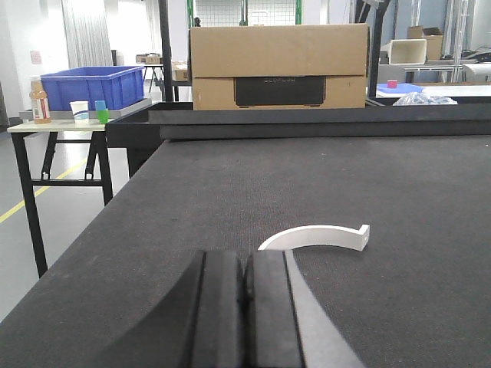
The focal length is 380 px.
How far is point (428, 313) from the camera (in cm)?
34.6
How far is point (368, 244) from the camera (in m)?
0.471
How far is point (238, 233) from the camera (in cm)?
51.2
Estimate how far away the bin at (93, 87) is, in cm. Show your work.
Physical size ≈ 46.3 cm
Edge pixels: (44, 89), (143, 87)
Size in pixels = √((143 − 44)² + (89 − 87)²) = 99 px
Depth = focal length × physical size / size in pixels = 380 × 46.3 / 99 = 177.7 cm
